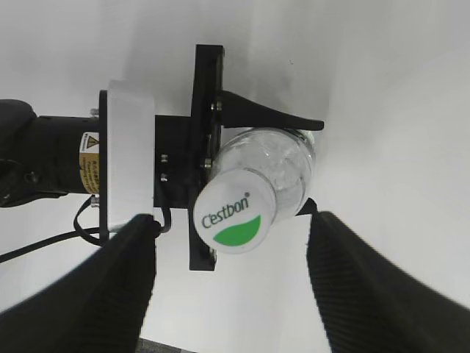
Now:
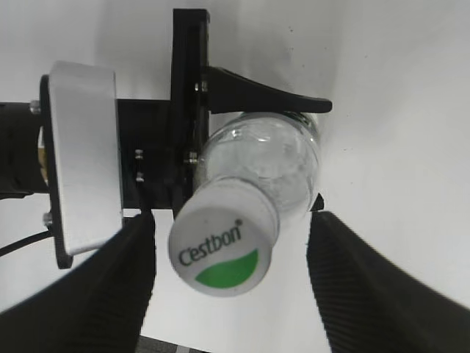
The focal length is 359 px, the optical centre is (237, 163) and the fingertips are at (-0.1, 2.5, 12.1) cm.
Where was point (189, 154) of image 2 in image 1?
[204, 160]
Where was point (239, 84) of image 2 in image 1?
[247, 105]
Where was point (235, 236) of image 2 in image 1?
[244, 205]
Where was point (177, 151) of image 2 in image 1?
[194, 157]
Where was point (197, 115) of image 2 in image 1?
[212, 129]
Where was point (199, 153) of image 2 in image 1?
[213, 159]
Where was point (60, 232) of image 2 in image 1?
[106, 211]
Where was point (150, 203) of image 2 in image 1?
[170, 202]
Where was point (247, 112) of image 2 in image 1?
[254, 127]
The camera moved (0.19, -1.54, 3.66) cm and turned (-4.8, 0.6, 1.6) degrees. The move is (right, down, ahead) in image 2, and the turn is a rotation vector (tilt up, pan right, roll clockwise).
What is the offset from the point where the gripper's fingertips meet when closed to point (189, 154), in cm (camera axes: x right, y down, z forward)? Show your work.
Match in image 1: (204, 160)
Lens distortion: small
Corrected for the turn = (204, 160) rotated by (4.8, -0.6, -1.6) degrees = (200, 131)
Disparity in y = 131 − 154 = -23 px
Pixels from centre = 131 − 163 = -32 px
Depth = (focal length × move down − pixels from centre × move ahead) / disparity = (359 × (-1.54) − (-32) × 3.66) / (-23) = (-552.86 − (-117.12)) / (-23) = -435.74 / (-23) = 18.9 cm
Right of the camera = (x − centre x) × depth / focal length = (189 − 237) × 18.9 / 359 = -2.5 cm
Down from the camera = (y − centre y) × depth / focal length = (154 − 163) × 18.9 / 359 = -0.5 cm
Offset = (right, down, depth) − fingertips = (-2.5, -0.5, 18.9) − (-0.1, 2.5, 12.1) = (-2.4, -3.0, 6.8) cm
Would the fingertips close on that exact spot? no
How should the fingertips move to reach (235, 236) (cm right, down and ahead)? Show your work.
Match in image 1: (244, 205)
Lens distortion: small
Corrected for the turn = (244, 205) rotated by (4.8, -0.6, -1.6) degrees = (241, 175)
Disparity in y = 175 − 236 = -61 px
Pixels from centre = 175 − 163 = 12 px
Depth = (focal length × move down − pixels from centre × move ahead) / disparity = (359 × (-1.54) − 12 × 3.66) / (-61) = (-552.86 − 43.92) / (-61) = -596.78 / (-61) = 9.8 cm
Right of the camera = (x − centre x) × depth / focal length = (235 − 237) × 9.8 / 359 = -0.1 cm
Down from the camera = (y − centre y) × depth / focal length = (236 − 163) × 9.8 / 359 = 2.0 cm
Offset = (right, down, depth) − fingertips = (-0.1, 2.0, 9.8) − (-0.1, 2.5, 12.1) = (0.0, -0.5, -2.3) cm
Would the fingertips close on that exact spot? maybe
